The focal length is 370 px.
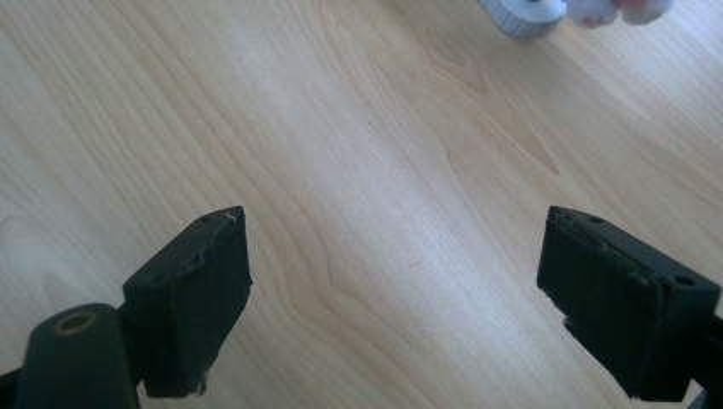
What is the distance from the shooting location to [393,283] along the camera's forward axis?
221 mm

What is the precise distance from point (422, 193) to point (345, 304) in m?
0.083

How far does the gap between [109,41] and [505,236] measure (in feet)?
0.936

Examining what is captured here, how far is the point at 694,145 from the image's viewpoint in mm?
258

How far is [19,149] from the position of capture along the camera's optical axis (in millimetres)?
221

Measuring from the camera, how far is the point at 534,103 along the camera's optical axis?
0.255 meters

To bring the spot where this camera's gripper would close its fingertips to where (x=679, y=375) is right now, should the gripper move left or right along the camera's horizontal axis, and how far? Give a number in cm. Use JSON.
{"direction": "right", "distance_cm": 4.8}

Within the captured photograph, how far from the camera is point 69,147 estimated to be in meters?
0.223

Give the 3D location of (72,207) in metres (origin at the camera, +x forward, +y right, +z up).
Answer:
(0.216, -0.169, -0.001)

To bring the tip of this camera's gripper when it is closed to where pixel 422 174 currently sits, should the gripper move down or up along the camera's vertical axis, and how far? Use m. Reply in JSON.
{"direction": "up", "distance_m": 0.028}

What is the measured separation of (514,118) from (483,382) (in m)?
0.170

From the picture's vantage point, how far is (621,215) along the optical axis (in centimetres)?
24.3

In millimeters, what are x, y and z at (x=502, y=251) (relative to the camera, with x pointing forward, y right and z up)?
(231, 89, -29)

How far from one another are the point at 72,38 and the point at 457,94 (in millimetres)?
256

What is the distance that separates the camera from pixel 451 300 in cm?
22.2

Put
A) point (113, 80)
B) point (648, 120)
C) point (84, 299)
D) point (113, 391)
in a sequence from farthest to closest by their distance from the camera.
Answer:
point (648, 120), point (113, 80), point (84, 299), point (113, 391)

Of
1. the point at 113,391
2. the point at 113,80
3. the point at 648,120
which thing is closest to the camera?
the point at 113,391

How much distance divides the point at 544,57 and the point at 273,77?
0.630 feet

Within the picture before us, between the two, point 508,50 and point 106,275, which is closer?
point 106,275

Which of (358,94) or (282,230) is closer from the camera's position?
(282,230)

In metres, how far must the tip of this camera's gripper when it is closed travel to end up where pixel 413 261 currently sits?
0.118

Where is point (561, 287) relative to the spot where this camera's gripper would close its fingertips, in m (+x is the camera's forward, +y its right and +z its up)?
(-0.024, 0.039, -0.011)

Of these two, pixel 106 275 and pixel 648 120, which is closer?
pixel 106 275

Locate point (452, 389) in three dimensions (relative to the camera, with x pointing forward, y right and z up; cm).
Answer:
(21.2, 5.3, -10.6)

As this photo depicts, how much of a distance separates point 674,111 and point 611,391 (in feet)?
0.650

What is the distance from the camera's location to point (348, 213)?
0.748 feet

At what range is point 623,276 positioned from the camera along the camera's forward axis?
0.229 ft
